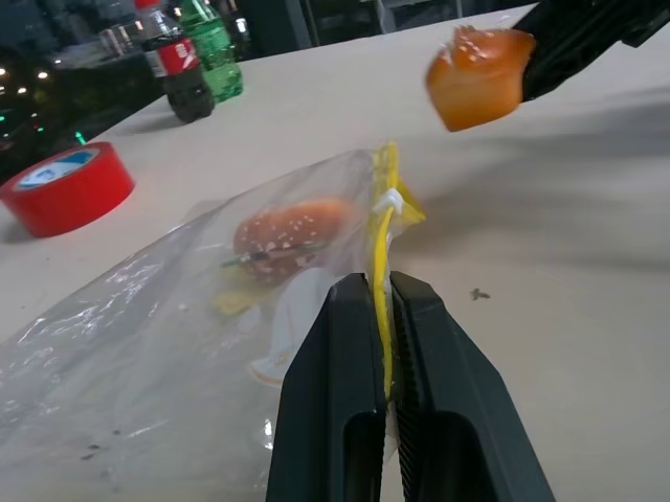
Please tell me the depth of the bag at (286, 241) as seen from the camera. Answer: ~25.2 cm
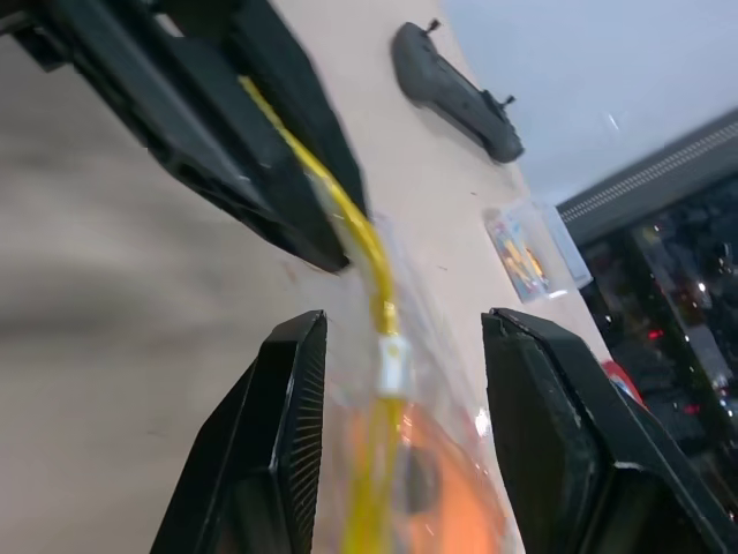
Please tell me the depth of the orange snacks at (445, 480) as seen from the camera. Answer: ~23.7 cm
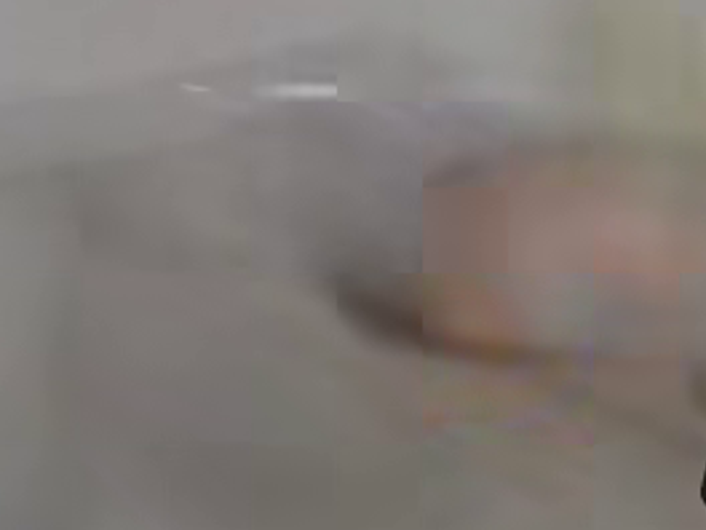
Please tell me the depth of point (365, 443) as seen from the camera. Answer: ~20.0 cm
